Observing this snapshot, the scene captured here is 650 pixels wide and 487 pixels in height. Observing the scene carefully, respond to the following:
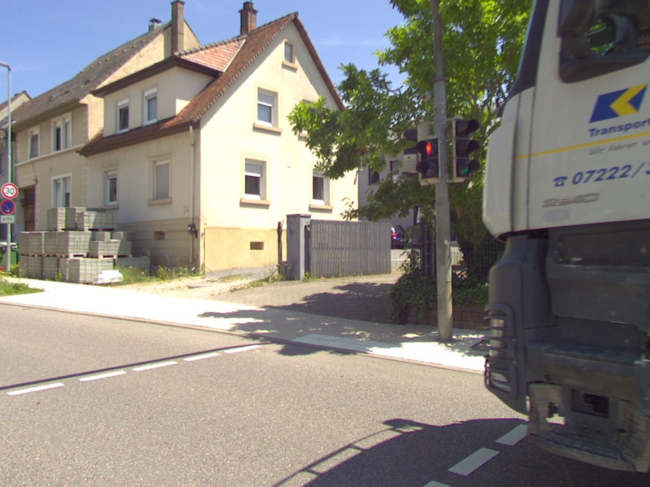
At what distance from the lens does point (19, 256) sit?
19823 millimetres

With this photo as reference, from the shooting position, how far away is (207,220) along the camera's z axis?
17.9m

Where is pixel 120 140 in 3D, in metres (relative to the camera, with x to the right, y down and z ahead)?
(-8.03, -3.91, 20.45)

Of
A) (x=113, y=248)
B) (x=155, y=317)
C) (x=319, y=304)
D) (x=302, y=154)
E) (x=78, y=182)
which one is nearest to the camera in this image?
(x=155, y=317)

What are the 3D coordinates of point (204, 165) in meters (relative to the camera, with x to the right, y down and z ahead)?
(-4.05, -2.56, 17.79)

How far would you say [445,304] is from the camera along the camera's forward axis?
8.78m

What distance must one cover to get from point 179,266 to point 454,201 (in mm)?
11638

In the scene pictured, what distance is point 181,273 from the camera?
17.3m

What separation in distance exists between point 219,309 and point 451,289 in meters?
4.98

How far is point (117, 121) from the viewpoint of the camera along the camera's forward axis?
2129cm

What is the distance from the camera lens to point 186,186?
1817 cm

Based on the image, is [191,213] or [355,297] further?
[191,213]

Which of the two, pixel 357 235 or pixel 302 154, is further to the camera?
pixel 302 154

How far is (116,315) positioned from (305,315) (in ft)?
12.4

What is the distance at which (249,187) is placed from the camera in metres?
19.8

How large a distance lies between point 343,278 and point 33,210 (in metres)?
20.0

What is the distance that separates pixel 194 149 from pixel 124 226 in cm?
512

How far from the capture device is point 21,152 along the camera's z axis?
2755 cm

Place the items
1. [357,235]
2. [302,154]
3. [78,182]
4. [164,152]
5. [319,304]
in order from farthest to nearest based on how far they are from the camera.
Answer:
[78,182], [302,154], [164,152], [357,235], [319,304]

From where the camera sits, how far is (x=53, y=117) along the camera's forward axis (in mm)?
24424

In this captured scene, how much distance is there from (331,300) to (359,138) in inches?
160

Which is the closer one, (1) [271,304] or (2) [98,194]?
(1) [271,304]

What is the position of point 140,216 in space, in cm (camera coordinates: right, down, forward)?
(-707, -102, 2007)
